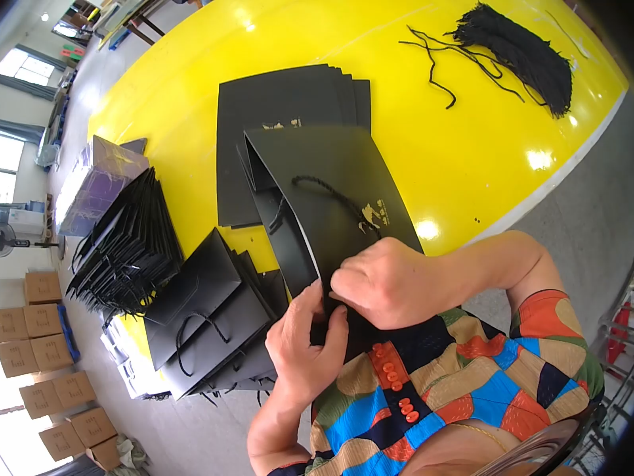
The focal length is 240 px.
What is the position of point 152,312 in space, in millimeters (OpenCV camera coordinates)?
(-366, 164, 433)

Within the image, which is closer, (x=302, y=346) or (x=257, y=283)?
(x=302, y=346)

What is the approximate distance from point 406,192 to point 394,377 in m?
0.268

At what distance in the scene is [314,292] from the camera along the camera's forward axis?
207mm

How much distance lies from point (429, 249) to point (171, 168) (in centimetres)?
55.0

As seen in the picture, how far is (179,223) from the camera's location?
0.463 metres

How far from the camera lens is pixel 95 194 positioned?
1.190ft

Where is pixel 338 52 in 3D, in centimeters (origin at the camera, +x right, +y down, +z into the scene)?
(5.4, -39.5, 40.7)

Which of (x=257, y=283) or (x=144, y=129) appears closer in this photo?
(x=257, y=283)

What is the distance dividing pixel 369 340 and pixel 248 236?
10.65 inches

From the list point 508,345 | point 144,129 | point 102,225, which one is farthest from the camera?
point 144,129

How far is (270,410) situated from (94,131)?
1.195m

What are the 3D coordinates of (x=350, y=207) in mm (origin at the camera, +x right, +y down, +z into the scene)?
(36, -34, 265)

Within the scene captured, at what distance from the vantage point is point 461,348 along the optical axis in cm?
21.8

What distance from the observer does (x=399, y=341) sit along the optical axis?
266 millimetres

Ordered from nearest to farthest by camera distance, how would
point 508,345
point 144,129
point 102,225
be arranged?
point 508,345, point 102,225, point 144,129

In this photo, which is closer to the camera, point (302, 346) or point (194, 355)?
point (302, 346)

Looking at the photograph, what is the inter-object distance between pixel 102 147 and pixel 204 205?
0.283m

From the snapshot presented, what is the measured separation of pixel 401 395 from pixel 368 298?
0.128 metres

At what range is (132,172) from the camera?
42.3 centimetres

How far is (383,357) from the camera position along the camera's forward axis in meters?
0.256

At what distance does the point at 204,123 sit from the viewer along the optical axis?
0.453 m

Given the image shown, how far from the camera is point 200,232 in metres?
0.444
